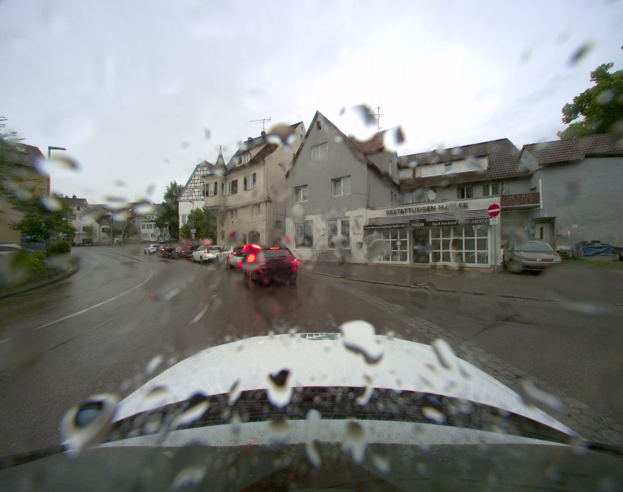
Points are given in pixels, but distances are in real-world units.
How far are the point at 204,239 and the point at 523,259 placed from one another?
147 ft

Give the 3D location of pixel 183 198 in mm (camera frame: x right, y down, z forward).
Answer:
(-30176, -10349, 53029)

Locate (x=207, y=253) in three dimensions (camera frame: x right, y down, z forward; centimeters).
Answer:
(-878, 68, 1891)

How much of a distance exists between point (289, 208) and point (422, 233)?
11011mm

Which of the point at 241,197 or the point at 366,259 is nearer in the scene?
the point at 366,259

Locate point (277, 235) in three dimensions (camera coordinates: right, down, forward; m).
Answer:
(-3.83, -0.94, 23.10)

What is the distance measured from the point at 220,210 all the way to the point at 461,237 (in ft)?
76.4

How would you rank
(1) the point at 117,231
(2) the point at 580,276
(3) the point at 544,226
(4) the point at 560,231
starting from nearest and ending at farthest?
(2) the point at 580,276 < (4) the point at 560,231 < (3) the point at 544,226 < (1) the point at 117,231

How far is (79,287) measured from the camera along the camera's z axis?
943 cm

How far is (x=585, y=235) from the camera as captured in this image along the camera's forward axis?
16.9 metres

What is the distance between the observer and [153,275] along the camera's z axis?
12205 mm

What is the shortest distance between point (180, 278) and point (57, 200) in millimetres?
9947

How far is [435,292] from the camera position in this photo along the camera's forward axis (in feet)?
23.4

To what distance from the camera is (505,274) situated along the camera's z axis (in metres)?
11.0

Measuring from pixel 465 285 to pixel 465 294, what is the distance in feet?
3.15

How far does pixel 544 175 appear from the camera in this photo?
17979 mm

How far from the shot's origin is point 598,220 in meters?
16.6

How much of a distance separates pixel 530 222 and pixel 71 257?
34.4m

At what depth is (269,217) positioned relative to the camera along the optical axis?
72.7 feet

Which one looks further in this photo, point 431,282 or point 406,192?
point 406,192

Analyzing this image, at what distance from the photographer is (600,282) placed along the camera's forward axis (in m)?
8.93

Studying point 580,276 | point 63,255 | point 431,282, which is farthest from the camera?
point 63,255
